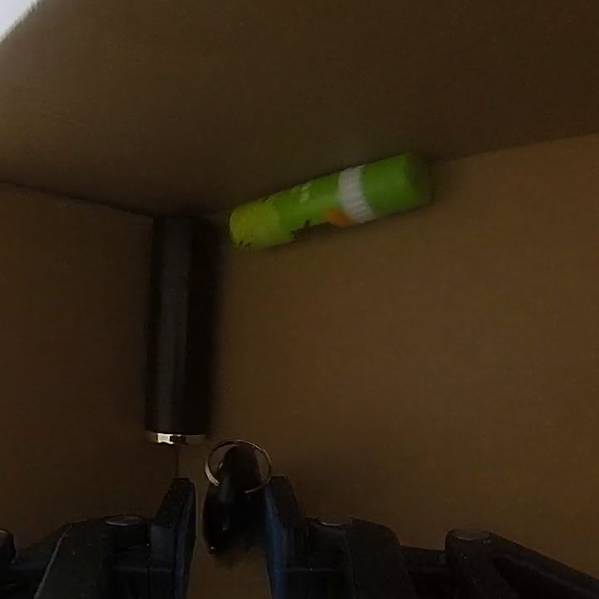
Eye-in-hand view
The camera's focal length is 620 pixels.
Q1. With pixel x growing to the right, is the x of the black cylinder located at (181, 328) minus the x of the green tube negative or positive?
A: negative
B: positive
A1. A

Q2. If this photo were mirrored horizontally, which would appear on the right, the black cylinder located at (181, 328) or the green tube?
A: the black cylinder
B: the green tube
A2. A

Q3. If this photo were flipped left-to-right, on which side would the open cardboard box located at (398, 30) appear, left or right?
A: right
B: left
A3. B

